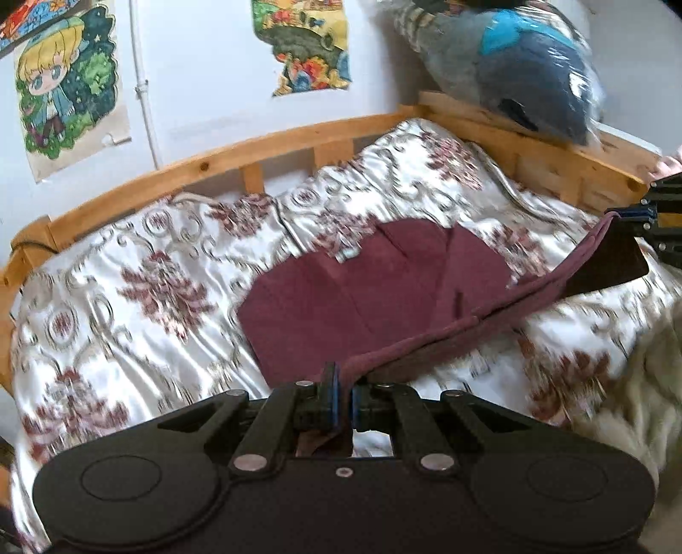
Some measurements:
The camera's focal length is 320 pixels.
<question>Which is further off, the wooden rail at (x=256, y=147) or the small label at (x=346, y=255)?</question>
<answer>the wooden rail</answer>
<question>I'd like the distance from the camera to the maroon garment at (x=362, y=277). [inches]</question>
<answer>20 inches</answer>
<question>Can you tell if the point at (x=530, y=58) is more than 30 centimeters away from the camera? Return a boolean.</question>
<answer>true</answer>
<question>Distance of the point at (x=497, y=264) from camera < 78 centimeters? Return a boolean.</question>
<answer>true</answer>
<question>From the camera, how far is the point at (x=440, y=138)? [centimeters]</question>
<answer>70 centimeters</answer>
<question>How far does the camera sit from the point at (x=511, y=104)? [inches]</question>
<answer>21 inches</answer>
